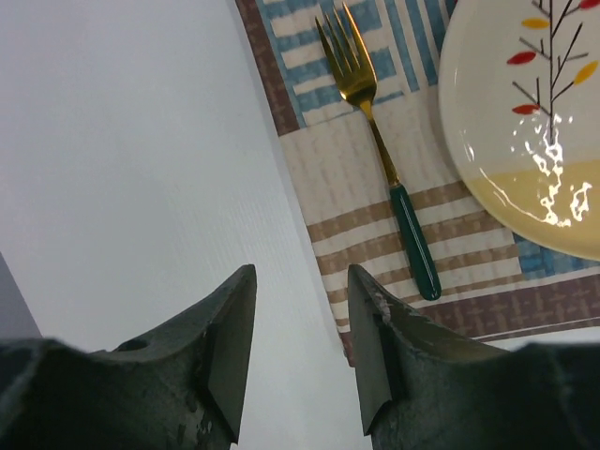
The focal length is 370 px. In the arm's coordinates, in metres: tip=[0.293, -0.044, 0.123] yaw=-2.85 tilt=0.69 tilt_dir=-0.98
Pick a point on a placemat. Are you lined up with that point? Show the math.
Placemat: at (333, 183)
Going straight down, the gripper lands at: (337, 218)
Error right in the image ~ -0.004 m
Error up in the image ~ 0.024 m
Image right, in the arm's axes = (cos(yaw), sin(yaw)) = (cos(-2.85), sin(-2.85)) = (-0.958, -0.287)
Image up, in the arm's axes = (-sin(yaw), cos(yaw)) = (0.287, -0.958)
Move = error right * image right + error up * image up = -0.004 * (-0.958, -0.287) + 0.024 * (0.287, -0.958) = (0.011, -0.022) m
Goal = tip + move = (0.293, -0.044) + (0.011, -0.022) = (0.304, -0.066) m
Length of the move = sqrt(0.011**2 + (-0.022)**2) = 0.025 m
Lined up (within 0.02 m)? 0.025 >= 0.02, so no
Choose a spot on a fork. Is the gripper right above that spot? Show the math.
Fork: at (359, 88)
Going straight down, the gripper lands at: (337, 218)
Error right in the image ~ 0.012 m
Error up in the image ~ 0.084 m
Image right, in the arm's axes = (cos(yaw), sin(yaw)) = (cos(-2.85), sin(-2.85)) = (-0.958, -0.287)
Image up, in the arm's axes = (-sin(yaw), cos(yaw)) = (0.287, -0.958)
Move = error right * image right + error up * image up = 0.012 * (-0.958, -0.287) + 0.084 * (0.287, -0.958) = (0.013, -0.084) m
Goal = tip + move = (0.293, -0.044) + (0.013, -0.084) = (0.306, -0.128) m
Length of the move = sqrt(0.013**2 + (-0.084)**2) = 0.085 m
Lined up (within 0.02 m)? 0.085 >= 0.02, so no
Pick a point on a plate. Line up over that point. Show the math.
Plate: at (525, 112)
Going straight down, the gripper lands at: (337, 218)
Error right in the image ~ 0.108 m
Error up in the image ~ 0.067 m
Image right, in the arm's axes = (cos(yaw), sin(yaw)) = (cos(-2.85), sin(-2.85)) = (-0.958, -0.287)
Image up, in the arm's axes = (-sin(yaw), cos(yaw)) = (0.287, -0.958)
Move = error right * image right + error up * image up = 0.108 * (-0.958, -0.287) + 0.067 * (0.287, -0.958) = (-0.084, -0.095) m
Goal = tip + move = (0.293, -0.044) + (-0.084, -0.095) = (0.209, -0.139) m
Length of the move = sqrt((-0.084)**2 + (-0.095)**2) = 0.127 m
Lined up already (within 0.02 m)? 0.127 >= 0.02, so no
